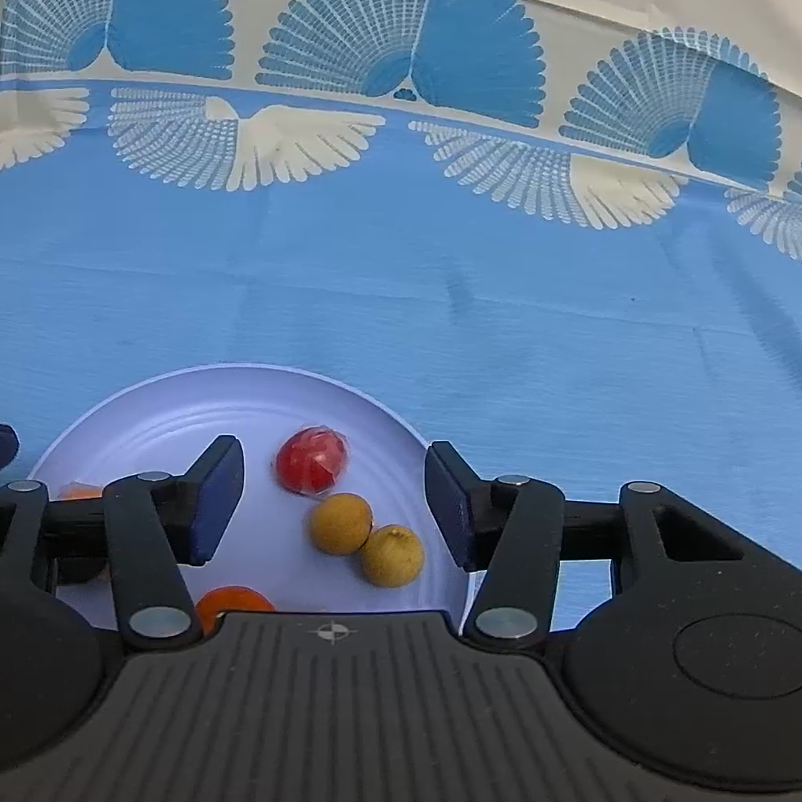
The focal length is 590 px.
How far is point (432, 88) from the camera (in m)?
0.54
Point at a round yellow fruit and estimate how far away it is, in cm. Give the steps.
Pixel: (341, 523)
Edges: (308, 524), (372, 524)
Size in pixels = 372 - 308 = 64 px
Real size ~ 2.7 cm
Depth = focal length * real size / size in pixels = 590 * 2.7 / 64 = 24.9 cm
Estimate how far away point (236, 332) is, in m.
0.35
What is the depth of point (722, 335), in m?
0.36
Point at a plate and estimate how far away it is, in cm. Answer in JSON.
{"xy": [153, 427], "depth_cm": 28.7}
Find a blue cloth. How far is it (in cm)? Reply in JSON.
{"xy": [674, 349], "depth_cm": 35.1}
